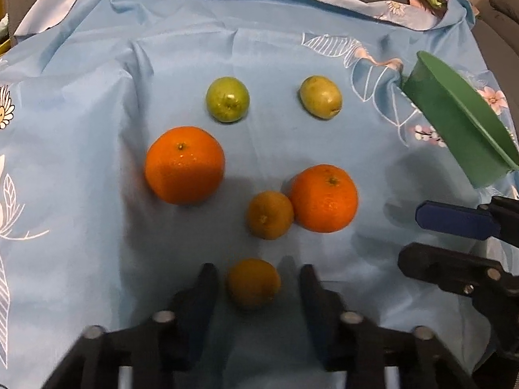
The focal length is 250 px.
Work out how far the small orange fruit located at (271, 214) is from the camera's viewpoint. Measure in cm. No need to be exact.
It's 13 cm away.
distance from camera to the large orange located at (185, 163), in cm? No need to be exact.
Roughly 12 cm.
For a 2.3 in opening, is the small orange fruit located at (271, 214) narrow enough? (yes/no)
Yes
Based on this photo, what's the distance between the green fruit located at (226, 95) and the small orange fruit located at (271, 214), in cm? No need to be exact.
Straight line: 9 cm.
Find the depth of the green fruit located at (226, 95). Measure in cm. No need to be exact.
16 cm, roughly.
